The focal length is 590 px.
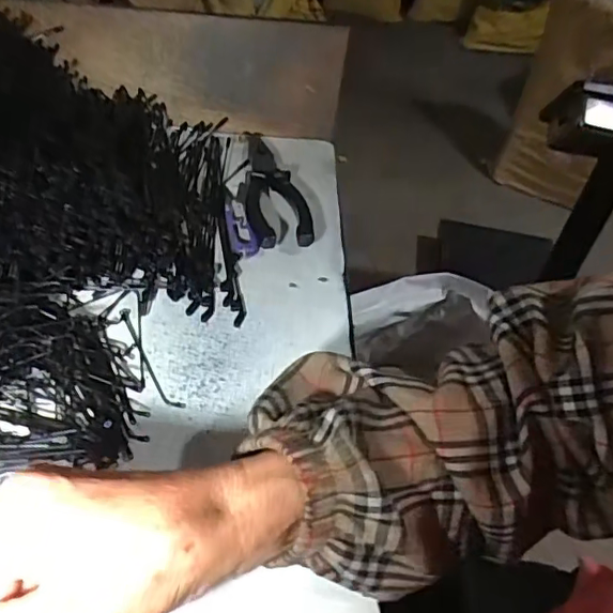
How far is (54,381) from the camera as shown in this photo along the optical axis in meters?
0.335

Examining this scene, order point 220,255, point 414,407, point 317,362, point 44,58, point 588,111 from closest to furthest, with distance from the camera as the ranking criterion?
point 414,407
point 317,362
point 220,255
point 44,58
point 588,111

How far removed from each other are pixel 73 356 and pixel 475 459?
0.228 metres

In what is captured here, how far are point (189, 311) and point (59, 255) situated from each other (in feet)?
0.304

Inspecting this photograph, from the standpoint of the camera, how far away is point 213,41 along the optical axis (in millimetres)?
522

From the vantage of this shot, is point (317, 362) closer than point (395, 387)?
No

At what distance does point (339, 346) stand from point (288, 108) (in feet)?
0.953

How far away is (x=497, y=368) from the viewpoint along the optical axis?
0.994ft

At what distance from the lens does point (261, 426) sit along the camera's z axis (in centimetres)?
28.1

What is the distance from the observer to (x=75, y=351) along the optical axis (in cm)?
34.9

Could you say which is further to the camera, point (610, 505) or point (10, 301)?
point (10, 301)

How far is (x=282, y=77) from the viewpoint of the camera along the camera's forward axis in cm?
55.6

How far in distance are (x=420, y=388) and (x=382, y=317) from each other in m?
0.540

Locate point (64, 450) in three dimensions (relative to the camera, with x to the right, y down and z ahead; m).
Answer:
(-0.129, 0.077, 0.314)

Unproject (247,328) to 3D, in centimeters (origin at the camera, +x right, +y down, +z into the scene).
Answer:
(-4.0, 1.5, 39.7)

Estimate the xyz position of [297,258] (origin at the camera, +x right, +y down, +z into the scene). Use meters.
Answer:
(-0.007, -0.037, 0.454)

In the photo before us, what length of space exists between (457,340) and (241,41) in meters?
0.572

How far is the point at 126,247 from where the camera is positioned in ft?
1.274

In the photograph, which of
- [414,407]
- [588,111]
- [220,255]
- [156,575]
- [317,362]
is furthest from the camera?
[588,111]

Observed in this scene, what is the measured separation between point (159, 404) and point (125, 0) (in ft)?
4.384

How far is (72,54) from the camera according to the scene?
1.741ft

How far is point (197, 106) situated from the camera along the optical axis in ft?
1.868

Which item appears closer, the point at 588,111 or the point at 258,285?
the point at 258,285
